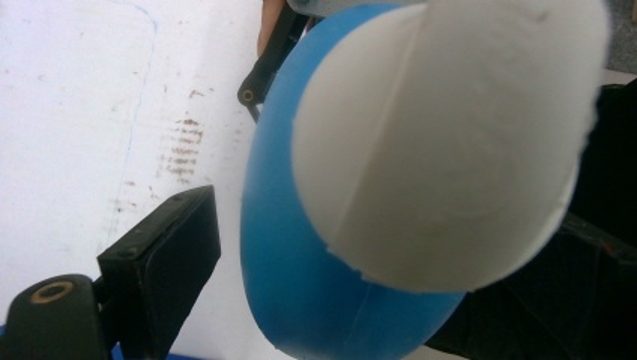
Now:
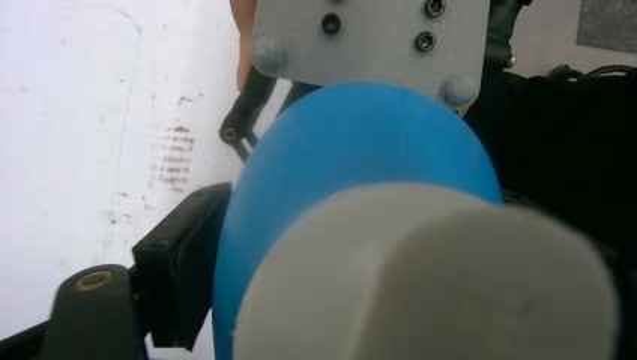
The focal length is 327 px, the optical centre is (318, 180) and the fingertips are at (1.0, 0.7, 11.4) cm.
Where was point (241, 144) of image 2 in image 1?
[255, 109]
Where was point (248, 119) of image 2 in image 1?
[265, 83]
